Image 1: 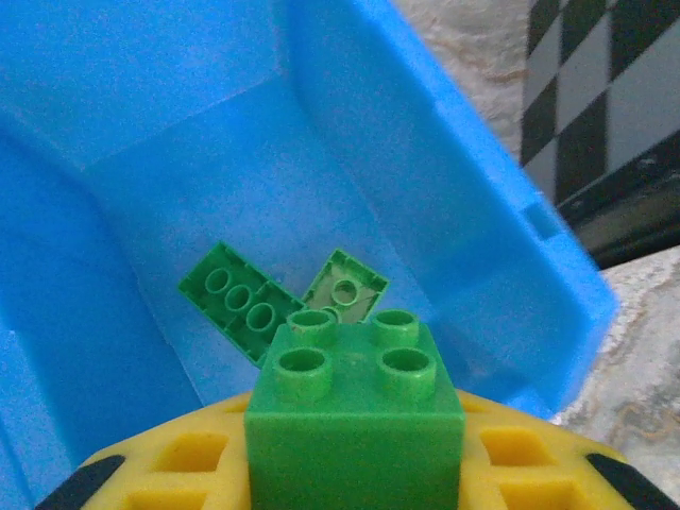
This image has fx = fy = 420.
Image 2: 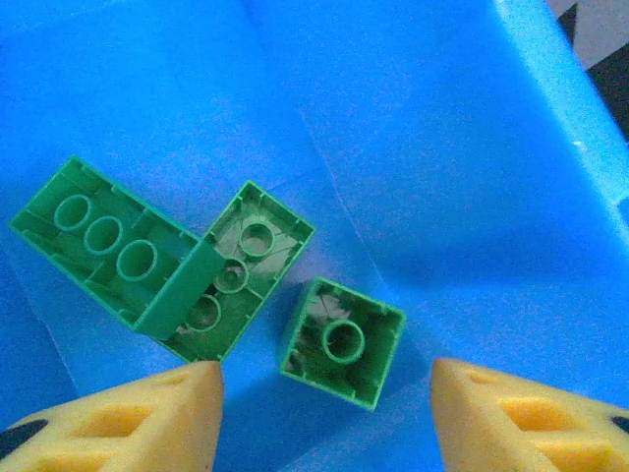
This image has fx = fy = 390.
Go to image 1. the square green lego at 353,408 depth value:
5.8 centimeters
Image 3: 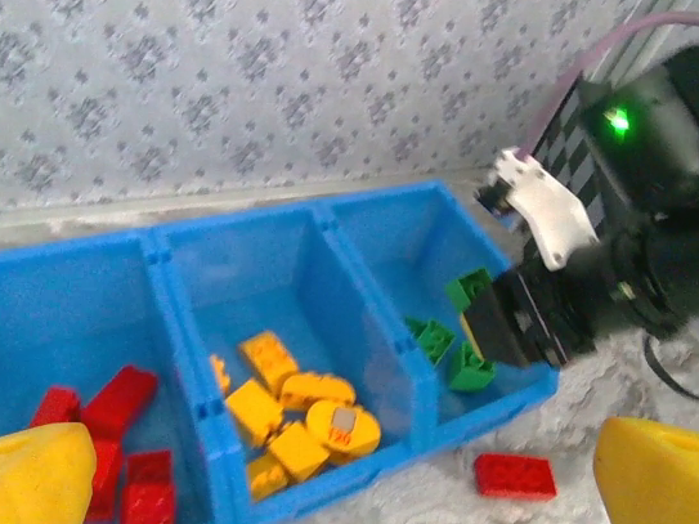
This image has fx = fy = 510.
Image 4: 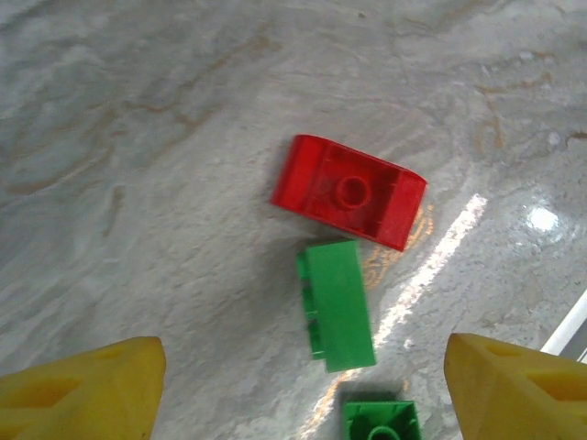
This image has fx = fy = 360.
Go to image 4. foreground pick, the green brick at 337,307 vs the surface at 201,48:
The green brick at 337,307
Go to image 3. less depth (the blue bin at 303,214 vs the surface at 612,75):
The blue bin at 303,214
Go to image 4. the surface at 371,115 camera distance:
16.6 centimeters
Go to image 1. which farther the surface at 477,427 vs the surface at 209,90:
The surface at 209,90
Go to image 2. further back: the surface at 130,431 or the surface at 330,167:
The surface at 330,167
